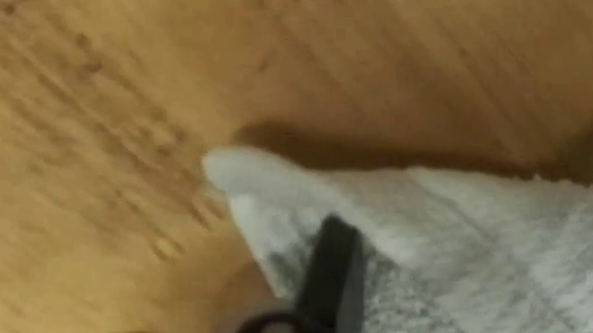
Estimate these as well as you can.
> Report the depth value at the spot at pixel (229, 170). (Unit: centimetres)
It's roughly 15 cm from the lens.
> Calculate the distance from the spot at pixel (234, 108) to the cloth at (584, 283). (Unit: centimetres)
Just about 7 cm.
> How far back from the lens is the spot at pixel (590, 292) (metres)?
Close to 0.15 m.
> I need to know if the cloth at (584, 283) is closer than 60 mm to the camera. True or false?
false
